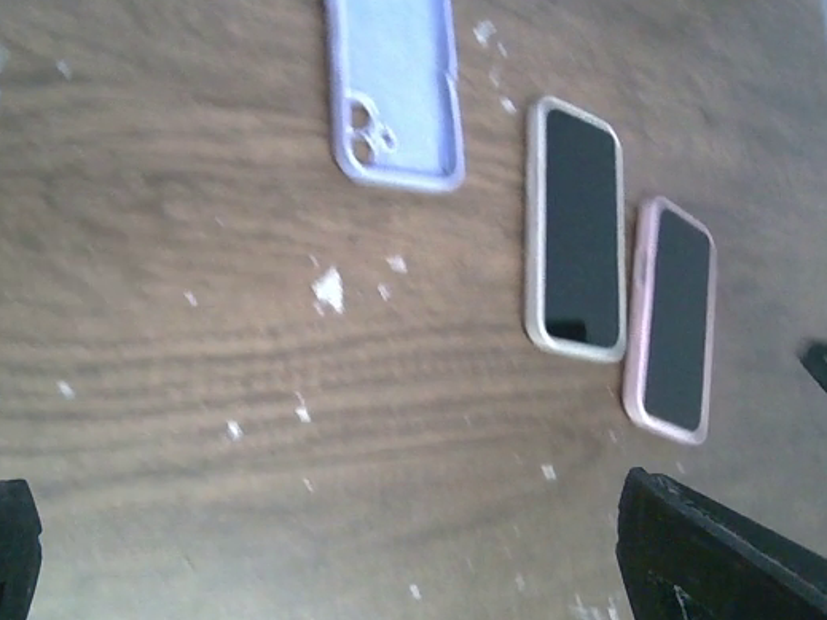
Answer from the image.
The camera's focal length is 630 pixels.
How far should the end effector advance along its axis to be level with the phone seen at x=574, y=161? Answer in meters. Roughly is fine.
Close to 0.31 meters.

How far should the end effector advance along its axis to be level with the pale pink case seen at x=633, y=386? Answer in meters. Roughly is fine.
Close to 0.25 meters.

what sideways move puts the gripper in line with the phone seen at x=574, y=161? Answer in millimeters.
About 152 millimeters right.

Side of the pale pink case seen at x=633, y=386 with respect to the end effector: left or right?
The pale pink case seen at x=633, y=386? right.

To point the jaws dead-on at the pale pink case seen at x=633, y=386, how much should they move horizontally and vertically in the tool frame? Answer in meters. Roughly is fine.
It's 0.19 meters right and 0.15 meters down.

